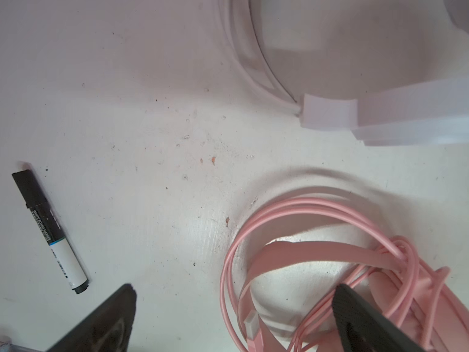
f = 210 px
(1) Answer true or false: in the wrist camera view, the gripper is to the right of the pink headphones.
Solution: False
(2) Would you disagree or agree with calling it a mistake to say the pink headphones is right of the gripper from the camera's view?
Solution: Disagree
